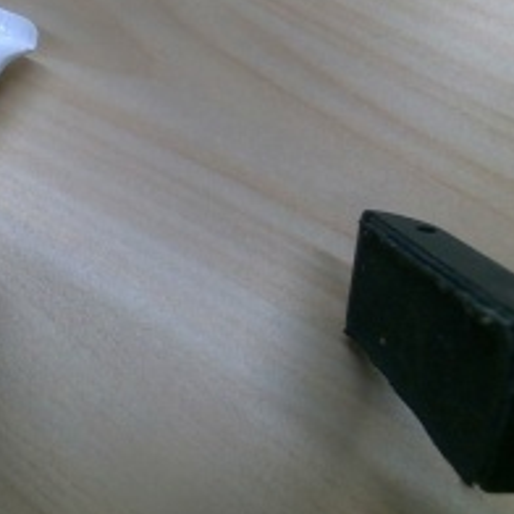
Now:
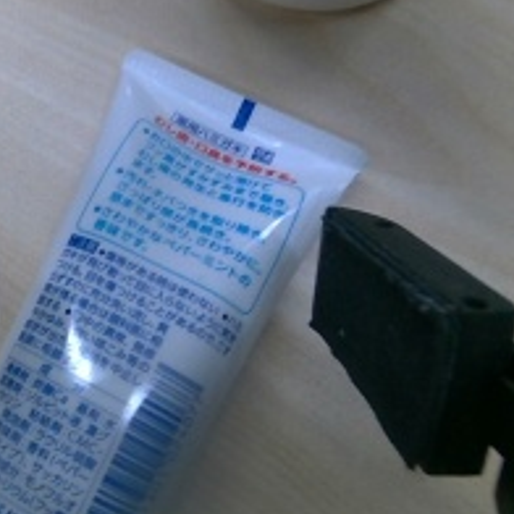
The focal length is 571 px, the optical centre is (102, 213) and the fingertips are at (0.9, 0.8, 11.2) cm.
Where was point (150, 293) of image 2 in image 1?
out of view
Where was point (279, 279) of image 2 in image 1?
out of view
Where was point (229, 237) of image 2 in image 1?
out of view
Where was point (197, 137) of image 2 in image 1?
out of view
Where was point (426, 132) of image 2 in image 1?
[119, 28]
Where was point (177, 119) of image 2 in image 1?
out of view
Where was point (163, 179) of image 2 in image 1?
out of view
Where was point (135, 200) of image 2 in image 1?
out of view
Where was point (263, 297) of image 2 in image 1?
out of view
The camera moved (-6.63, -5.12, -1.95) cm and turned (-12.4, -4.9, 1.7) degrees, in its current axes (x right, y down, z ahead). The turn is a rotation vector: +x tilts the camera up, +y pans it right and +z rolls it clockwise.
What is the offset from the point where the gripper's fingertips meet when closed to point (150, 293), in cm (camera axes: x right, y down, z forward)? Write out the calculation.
In image 1: out of view, so can't triangulate
Depth ≈ 11.3 cm
Right of the camera = (x − centre x) × depth / focal length = (150 − 102) × 11.3 / 571 = 0.9 cm
Down from the camera = (y − centre y) × depth / focal length = (293 − 213) × 11.3 / 571 = 1.6 cm
From the fingertips = (right, down, depth) − fingertips = (0.9, 1.6, 11.3) − (0.9, 0.8, 11.2) = (0.0, 0.8, 0.1) cm
If I closed now, would that point be between the fingertips? yes
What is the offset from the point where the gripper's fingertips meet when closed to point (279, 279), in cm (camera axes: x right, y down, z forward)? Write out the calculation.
In image 1: out of view, so can't triangulate
Depth ≈ 12.1 cm
Right of the camera = (x − centre x) × depth / focal length = (279 − 102) × 12.1 / 571 = 3.8 cm
Down from the camera = (y − centre y) × depth / focal length = (279 − 213) × 12.1 / 571 = 1.4 cm
From the fingertips = (right, down, depth) − fingertips = (3.8, 1.4, 12.1) − (0.9, 0.8, 11.2) = (2.9, 0.6, 0.9) cm
If I closed now, would that point be between the fingertips? maybe
